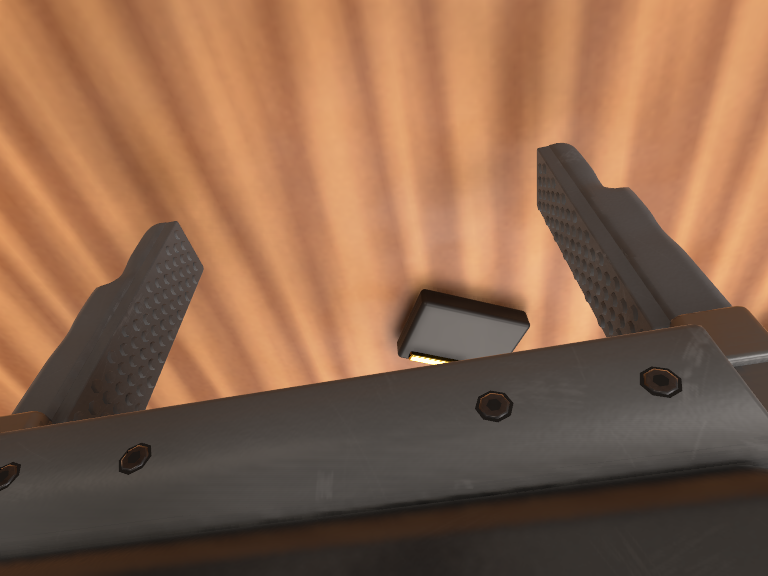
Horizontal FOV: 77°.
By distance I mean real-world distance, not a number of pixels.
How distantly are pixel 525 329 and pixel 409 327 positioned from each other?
0.048 m

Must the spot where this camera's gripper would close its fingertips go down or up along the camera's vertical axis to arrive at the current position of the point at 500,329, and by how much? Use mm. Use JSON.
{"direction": "down", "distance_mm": 41}

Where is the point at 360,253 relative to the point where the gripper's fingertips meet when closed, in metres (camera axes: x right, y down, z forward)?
(-0.001, 0.011, 0.033)

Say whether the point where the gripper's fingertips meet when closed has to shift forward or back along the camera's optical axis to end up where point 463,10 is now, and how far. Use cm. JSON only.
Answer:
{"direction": "back", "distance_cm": 1.9}

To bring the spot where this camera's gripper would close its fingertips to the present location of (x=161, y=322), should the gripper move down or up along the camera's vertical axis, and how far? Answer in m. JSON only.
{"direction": "down", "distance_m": 0.033}

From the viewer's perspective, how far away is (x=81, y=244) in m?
0.179

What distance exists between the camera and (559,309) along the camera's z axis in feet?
0.680

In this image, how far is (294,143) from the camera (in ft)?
0.514

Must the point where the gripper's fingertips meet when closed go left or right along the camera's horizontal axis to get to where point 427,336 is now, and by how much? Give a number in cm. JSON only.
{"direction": "right", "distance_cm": 2.7}

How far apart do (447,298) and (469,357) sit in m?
0.032

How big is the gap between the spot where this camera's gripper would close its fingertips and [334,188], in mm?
20

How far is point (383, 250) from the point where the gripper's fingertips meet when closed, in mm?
35

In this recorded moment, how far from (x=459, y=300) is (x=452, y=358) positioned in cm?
2.9

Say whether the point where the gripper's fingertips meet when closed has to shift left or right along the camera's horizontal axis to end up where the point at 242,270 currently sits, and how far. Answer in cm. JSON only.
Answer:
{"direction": "left", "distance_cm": 4.7}

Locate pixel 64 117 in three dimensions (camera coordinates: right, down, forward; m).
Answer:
(-0.099, -0.053, 0.149)

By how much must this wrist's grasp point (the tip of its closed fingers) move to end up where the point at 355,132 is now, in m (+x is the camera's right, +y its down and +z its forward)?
(-0.001, -0.026, 0.002)

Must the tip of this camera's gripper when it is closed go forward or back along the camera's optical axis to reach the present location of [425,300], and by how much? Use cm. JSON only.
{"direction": "forward", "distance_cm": 3.8}

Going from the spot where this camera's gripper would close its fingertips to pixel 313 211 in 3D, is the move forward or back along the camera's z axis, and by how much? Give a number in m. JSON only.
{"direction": "forward", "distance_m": 0.021}

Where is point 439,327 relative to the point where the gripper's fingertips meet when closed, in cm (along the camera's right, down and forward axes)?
(3.1, 4.0, 4.6)

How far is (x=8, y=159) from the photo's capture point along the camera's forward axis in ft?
0.517
